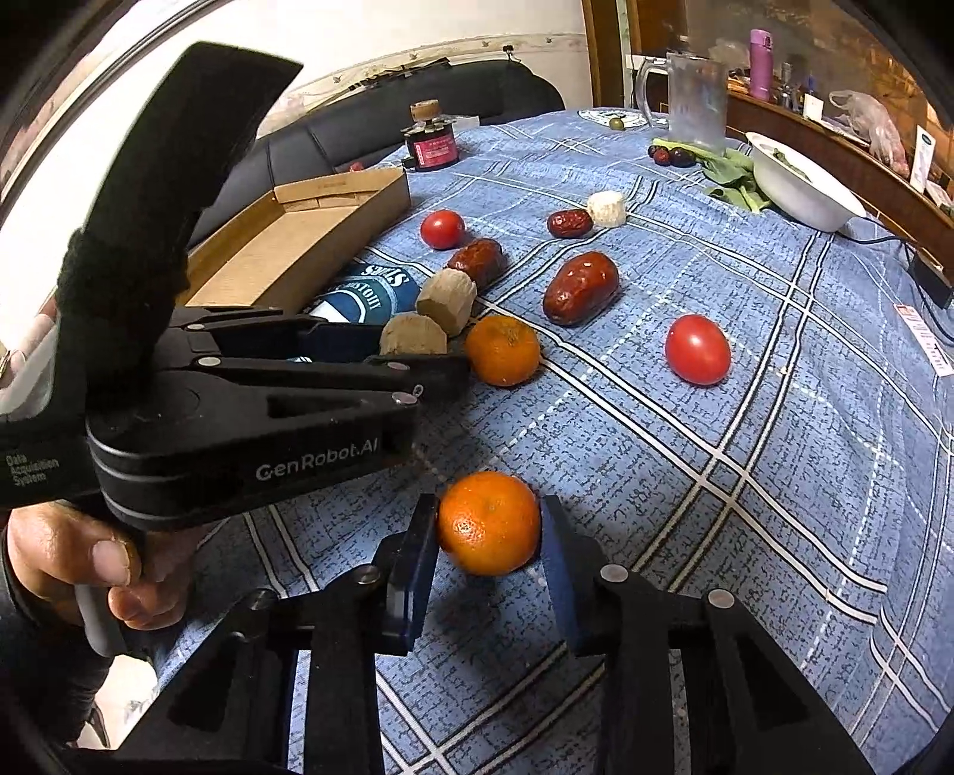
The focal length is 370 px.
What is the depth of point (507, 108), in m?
0.972
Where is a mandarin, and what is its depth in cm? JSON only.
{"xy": [489, 522], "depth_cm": 10.4}
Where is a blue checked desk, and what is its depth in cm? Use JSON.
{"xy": [746, 477], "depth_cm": 12.2}
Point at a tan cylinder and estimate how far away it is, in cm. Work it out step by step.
Location: (413, 336)
Endpoints: (381, 334), (444, 332)
Size in the image = √((444 - 381)² + (334 - 332)²) = 63 px
Real size ≈ 2.8 cm
Distance from the camera = focal length · real size / size in the image = 370 · 2.8 / 63 = 16.4 cm
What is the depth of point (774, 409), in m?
0.136
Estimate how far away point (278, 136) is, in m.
0.793
